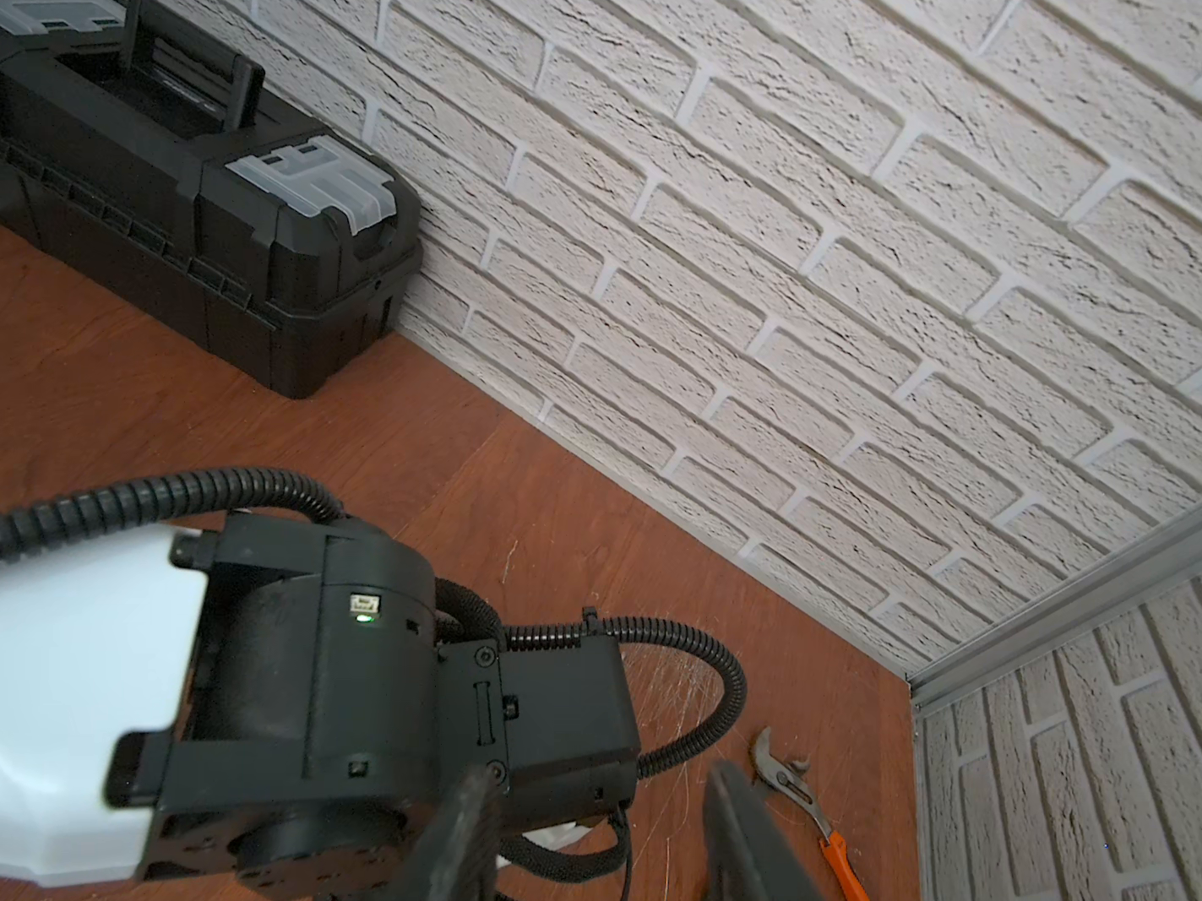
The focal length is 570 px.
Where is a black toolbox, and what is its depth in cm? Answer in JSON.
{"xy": [159, 180], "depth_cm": 46.6}
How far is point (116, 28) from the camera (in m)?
0.541
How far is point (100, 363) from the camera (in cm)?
51.8
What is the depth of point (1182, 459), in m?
0.507
